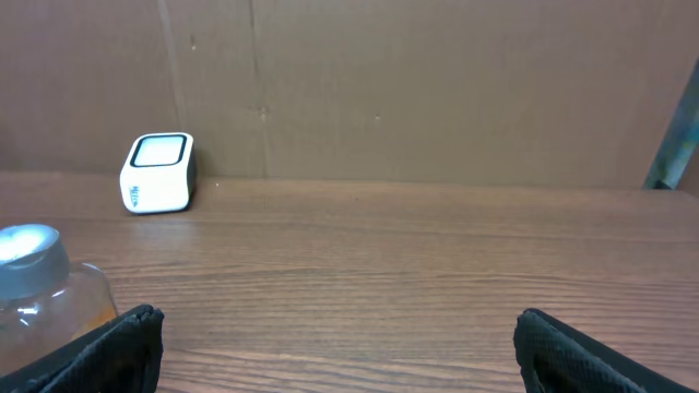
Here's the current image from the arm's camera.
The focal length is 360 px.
(1) Determine the axial distance between the fingertips and the silver cap. (Unit: centimeters)
Solution: 6.4
(2) In which lateral direction, left or right, does the silver cap sit relative to the gripper?
Solution: left
